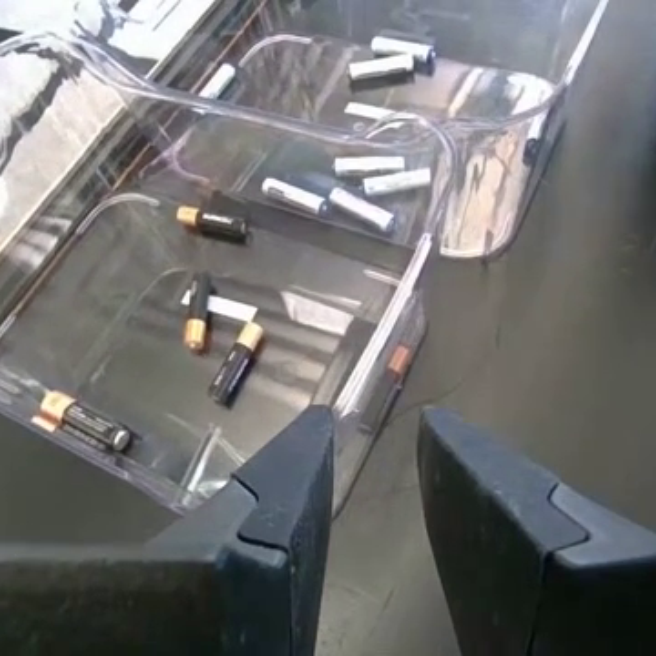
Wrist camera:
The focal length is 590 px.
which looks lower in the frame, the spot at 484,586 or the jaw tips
the spot at 484,586
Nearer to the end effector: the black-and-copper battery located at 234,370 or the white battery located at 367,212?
the black-and-copper battery
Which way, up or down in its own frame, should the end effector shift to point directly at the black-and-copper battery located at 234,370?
down
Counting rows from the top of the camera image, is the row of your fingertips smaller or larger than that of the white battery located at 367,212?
larger
